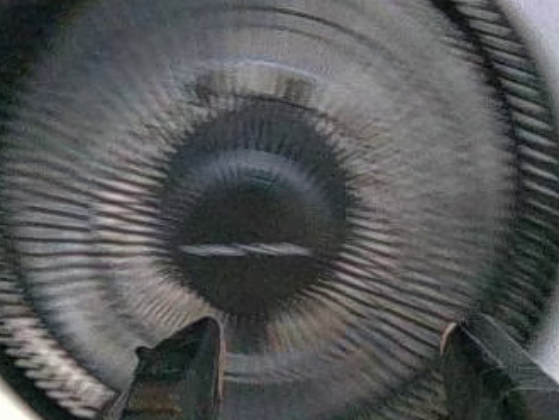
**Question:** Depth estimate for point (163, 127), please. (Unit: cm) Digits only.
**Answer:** 34.6

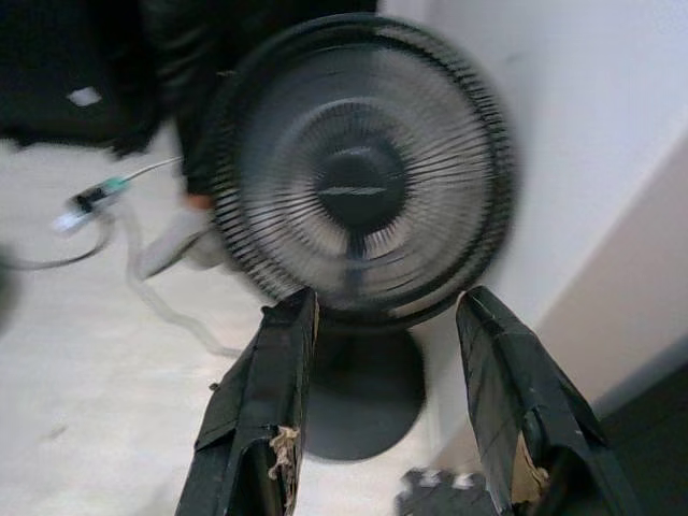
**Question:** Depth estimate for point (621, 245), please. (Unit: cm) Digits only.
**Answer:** 29.9

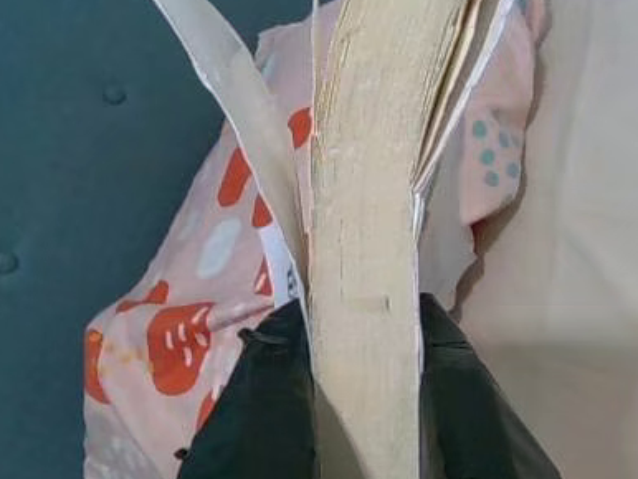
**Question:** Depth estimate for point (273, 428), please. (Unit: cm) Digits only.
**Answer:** 7.0

